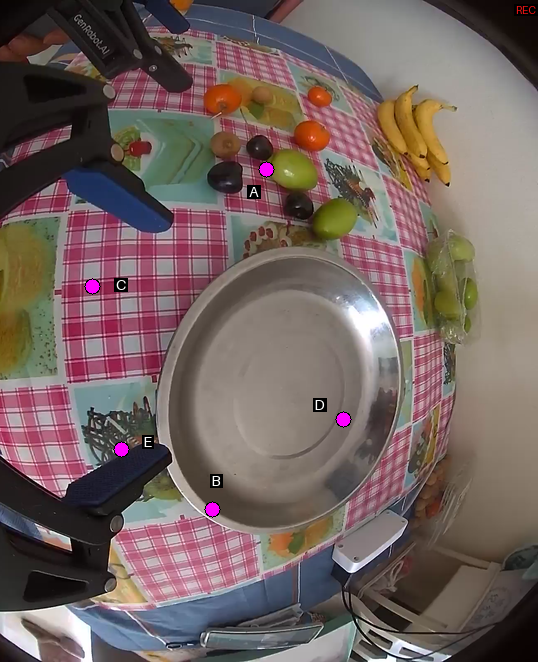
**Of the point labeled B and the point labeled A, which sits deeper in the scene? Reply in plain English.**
The point labeled A, I'd say.

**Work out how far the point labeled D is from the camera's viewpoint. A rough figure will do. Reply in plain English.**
231 millimetres, roughly.

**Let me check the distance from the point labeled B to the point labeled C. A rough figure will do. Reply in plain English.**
I'd say 171 millimetres.

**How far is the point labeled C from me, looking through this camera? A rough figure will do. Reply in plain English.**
About 147 millimetres.

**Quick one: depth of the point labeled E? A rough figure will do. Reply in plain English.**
150 millimetres from the camera.

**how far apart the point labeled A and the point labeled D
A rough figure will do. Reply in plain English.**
Best guess: 257 millimetres.

